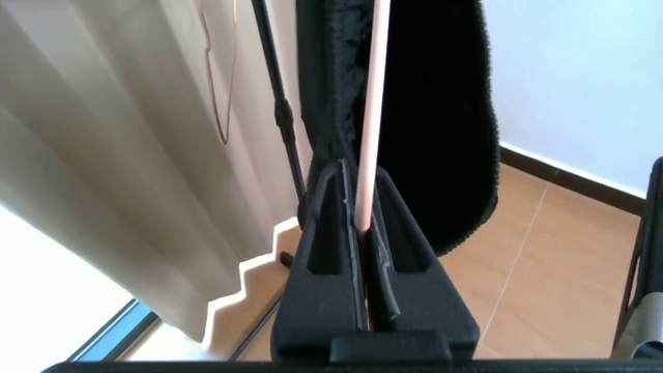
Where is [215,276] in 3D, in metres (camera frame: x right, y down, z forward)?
(-0.372, 0.293, 1.104)

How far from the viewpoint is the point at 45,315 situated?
38.51 inches

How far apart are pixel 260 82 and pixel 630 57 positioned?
3.612 ft

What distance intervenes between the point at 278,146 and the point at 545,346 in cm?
104.4

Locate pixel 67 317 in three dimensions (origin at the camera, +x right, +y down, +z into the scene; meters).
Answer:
(-0.818, 0.409, 1.040)

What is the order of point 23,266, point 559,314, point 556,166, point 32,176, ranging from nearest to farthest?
point 32,176 < point 23,266 < point 559,314 < point 556,166

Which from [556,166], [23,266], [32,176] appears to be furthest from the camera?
[556,166]

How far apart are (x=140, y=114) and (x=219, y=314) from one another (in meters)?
0.82

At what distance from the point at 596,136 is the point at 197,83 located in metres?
1.34

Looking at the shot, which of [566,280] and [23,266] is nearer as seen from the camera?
[23,266]

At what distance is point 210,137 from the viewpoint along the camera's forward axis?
801mm

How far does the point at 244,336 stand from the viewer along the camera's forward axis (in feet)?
3.77

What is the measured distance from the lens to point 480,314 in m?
1.13

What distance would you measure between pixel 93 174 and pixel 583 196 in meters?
1.68

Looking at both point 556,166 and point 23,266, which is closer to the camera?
point 23,266

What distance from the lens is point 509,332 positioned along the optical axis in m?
1.08

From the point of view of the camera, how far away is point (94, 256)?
69.2cm

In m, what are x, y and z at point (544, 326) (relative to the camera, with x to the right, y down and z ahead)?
(0.704, 0.456, 1.084)

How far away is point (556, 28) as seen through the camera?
42.01 inches

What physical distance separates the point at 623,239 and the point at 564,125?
483 millimetres

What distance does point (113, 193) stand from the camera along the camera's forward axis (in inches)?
27.61

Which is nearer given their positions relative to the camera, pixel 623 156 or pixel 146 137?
pixel 146 137

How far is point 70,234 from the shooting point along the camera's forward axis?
2.090 feet
